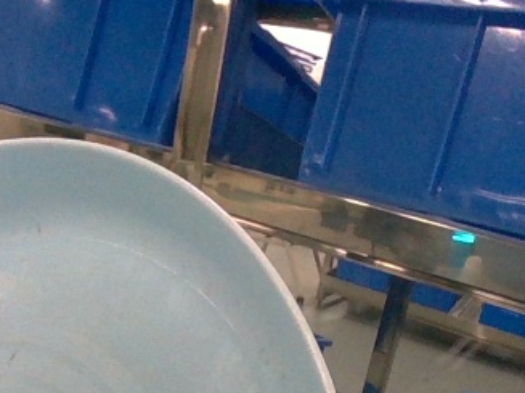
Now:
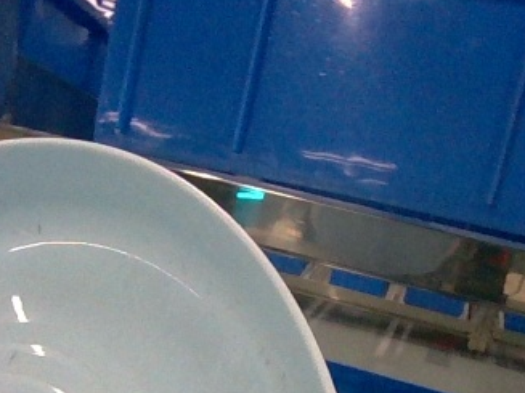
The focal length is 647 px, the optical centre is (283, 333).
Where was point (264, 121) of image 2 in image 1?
[459, 165]
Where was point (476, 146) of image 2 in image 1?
out of view
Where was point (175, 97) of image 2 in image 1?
[377, 142]
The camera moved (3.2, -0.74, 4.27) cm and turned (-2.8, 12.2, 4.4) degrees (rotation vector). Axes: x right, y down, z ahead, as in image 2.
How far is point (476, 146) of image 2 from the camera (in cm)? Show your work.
Same point in image 1: out of view, so can't triangulate
Estimated depth ≈ 43.3 cm
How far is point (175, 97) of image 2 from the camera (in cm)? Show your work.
Same point in image 1: (377, 142)
Lens distortion: small
Without the rotation = (377, 142) rotated by (2.8, -12.2, -4.4) degrees = (223, 107)
Shift in x = 223 - 175 = 48 px
Pixels from centre = 223 - 283 = -60 px
Depth = (focal length × move right - pixels from centre × move ahead) / shift = (647 × 3.2 - (-60) × 4.27) / 48 = (2070.4 - (-256.2)) / 48 = 2326.6 / 48 = 48.5 cm
